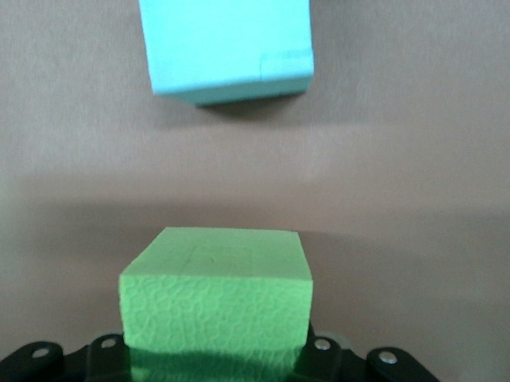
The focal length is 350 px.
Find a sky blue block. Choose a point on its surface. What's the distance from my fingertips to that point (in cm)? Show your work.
Where the fingertips would meet: pixel (226, 322), depth: about 16.4 cm
Sky blue block: pixel (226, 30), depth: about 12.2 cm
Forward = object depth - fingertip depth = 12.2 - 16.4 = -4.2 cm
Right of the fingertips: about 0.3 cm
Down from the fingertips: about -11.8 cm
Straight-line distance = sqrt(forward^2 + right^2 + down^2) = sqrt((-4.2)^2 + 0.3^2 + (-11.8)^2) = 12.5 cm
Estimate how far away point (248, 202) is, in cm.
19.6
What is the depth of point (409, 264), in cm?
19.3
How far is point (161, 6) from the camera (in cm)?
12.3
